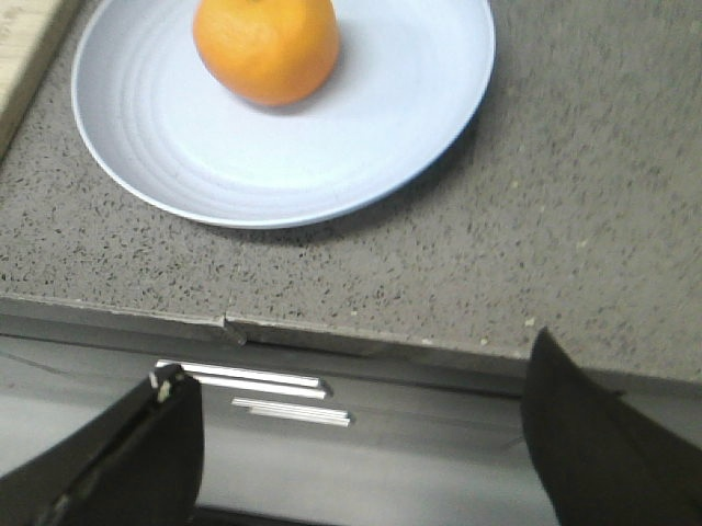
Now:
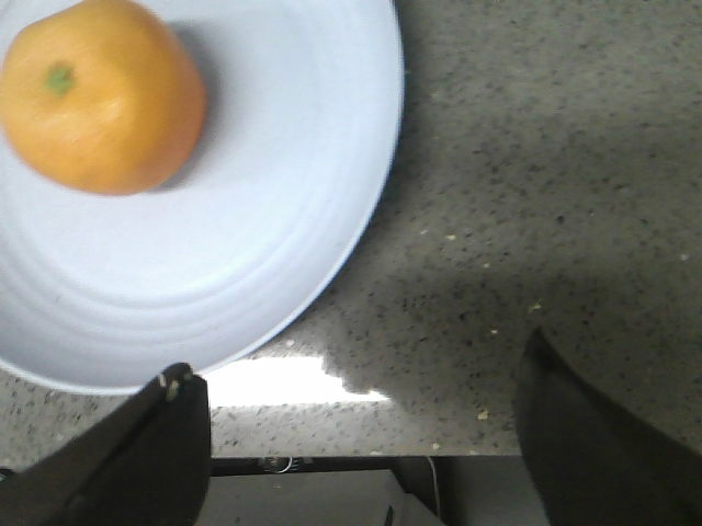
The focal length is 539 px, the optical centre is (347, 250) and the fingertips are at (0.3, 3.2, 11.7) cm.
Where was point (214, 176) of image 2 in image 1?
[326, 113]
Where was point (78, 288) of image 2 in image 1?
[196, 171]
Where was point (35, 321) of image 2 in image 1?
[155, 182]
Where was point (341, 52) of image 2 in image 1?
[443, 46]
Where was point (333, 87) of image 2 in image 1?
[433, 69]
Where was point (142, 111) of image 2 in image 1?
[306, 26]
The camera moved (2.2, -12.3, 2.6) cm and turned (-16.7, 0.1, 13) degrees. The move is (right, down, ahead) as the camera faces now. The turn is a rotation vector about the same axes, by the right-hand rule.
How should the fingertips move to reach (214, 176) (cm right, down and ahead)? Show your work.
Match in image 1: (326, 113)
Lens distortion: small
Corrected for the turn = (326, 113) rotated by (16.7, -0.1, -13) degrees = (269, -62)
Parallax in y = -62 - 176 = -238 px
Pixels from centre = -62 - 250 = -312 px
Depth = (focal length × move down - pixels from centre × move ahead) / parallax = (539 × (-12.3) - (-312) × 2.6) / (-238) = (-6629.7 - (-811.2)) / (-238) = -5818.5 / (-238) = 24.4 cm
Right of the camera = (x - centre x) × depth / focal length = (214 - 347) × 24.4 / 539 = -6.0 cm
Down from the camera = (y - centre y) × depth / focal length = (176 - 250) × 24.4 / 539 = -3.3 cm
Offset = (right, down, depth) - fingertips = (-6.0, -3.3, 24.4) - (0.3, 3.2, 11.7) = (-6.3, -6.5, 12.7) cm
Is that point where the fingertips would close? no
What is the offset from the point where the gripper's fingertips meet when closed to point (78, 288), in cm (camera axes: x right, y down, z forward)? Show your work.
Match in image 1: (196, 171)
Lens distortion: small
Corrected for the turn = (196, 171) rotated by (16.7, -0.1, -13) degrees = (149, 41)
Parallax in y = 41 - 288 = -247 px
Pixels from centre = 41 - 250 = -209 px
Depth = (focal length × move down - pixels from centre × move ahead) / parallax = (539 × (-12.3) - (-209) × 2.6) / (-247) = (-6629.7 - (-543.4)) / (-247) = -6086.3 / (-247) = 24.6 cm
Right of the camera = (x - centre x) × depth / focal length = (78 - 347) × 24.6 / 539 = -12.3 cm
Down from the camera = (y - centre y) × depth / focal length = (288 - 250) × 24.6 / 539 = 1.7 cm
Offset = (right, down, depth) - fingertips = (-12.3, 1.7, 24.6) - (0.3, 3.2, 11.7) = (-12.6, -1.5, 12.9) cm
Is that point where the fingertips would close? no
